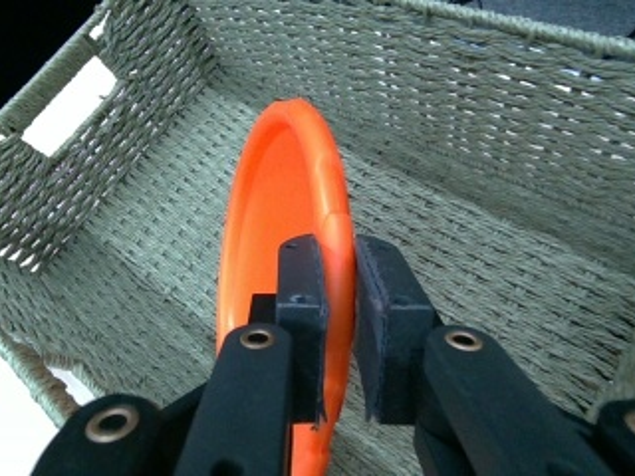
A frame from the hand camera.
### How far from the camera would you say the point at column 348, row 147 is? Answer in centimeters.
33.4 cm

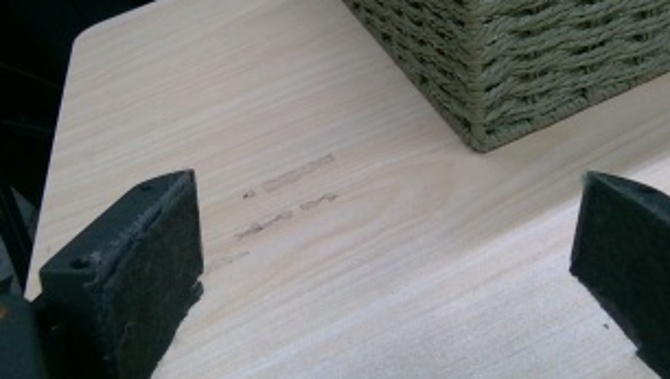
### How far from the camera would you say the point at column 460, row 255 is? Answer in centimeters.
19.7 cm

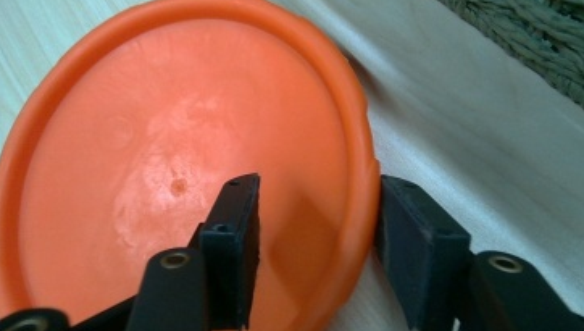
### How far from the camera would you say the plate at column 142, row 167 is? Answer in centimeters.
13.4 cm

